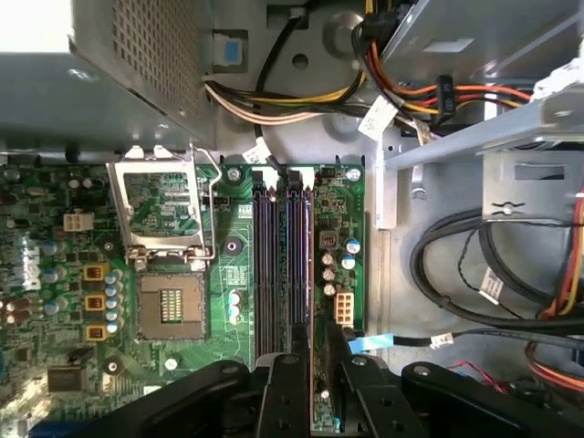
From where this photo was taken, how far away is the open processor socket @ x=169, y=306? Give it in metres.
I'd say 0.218 metres.
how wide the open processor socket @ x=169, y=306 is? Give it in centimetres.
It's about 3.9 centimetres across.
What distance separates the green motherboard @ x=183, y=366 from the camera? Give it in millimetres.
I'd estimate 222 millimetres.
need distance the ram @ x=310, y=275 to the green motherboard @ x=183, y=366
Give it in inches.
~4.0 inches
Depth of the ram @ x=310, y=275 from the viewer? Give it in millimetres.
Estimated at 195 millimetres.
